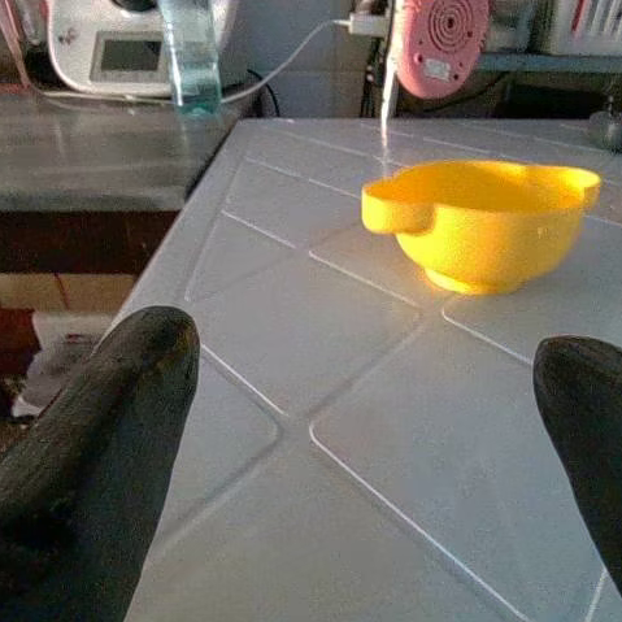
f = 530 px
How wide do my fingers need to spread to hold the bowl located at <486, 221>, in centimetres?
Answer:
10.9 cm
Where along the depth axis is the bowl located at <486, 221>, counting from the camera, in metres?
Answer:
0.249 m
